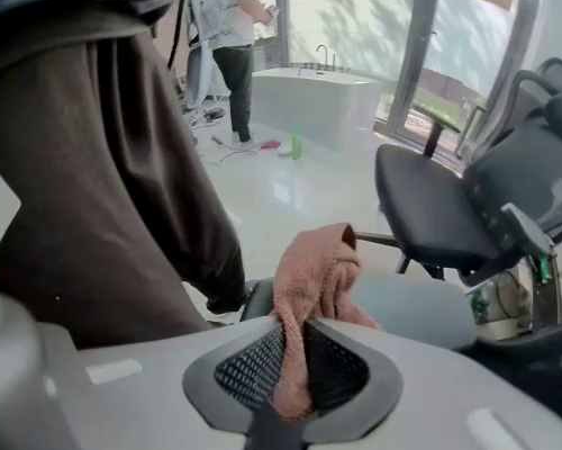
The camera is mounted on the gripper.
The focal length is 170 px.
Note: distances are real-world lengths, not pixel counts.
The Euclidean distance from the point at (259, 325) to the point at (351, 137) measures 1.72m.
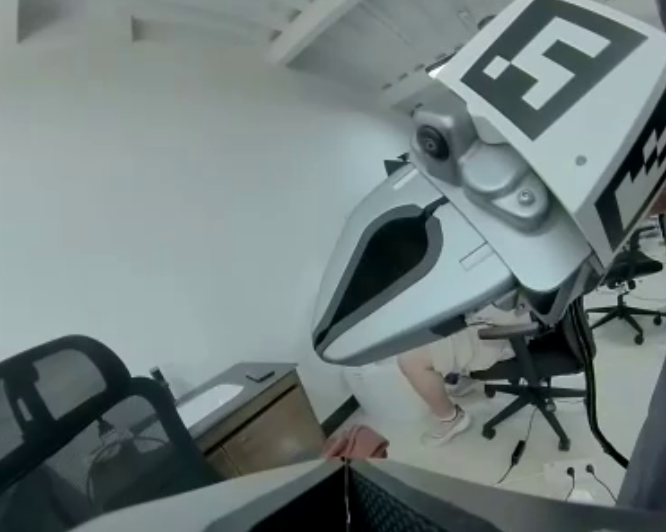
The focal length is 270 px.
The Euclidean distance from the point at (257, 363) to the point at (449, 238) measures 1.21m.
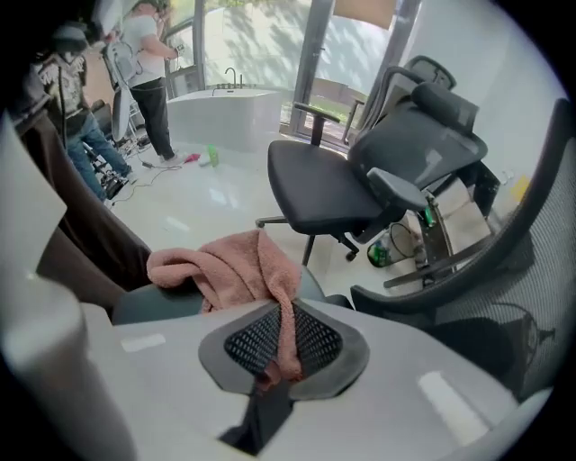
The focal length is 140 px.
The Euclidean distance from the point at (182, 212) to the armrest at pixel (399, 190) measures 1.19m.
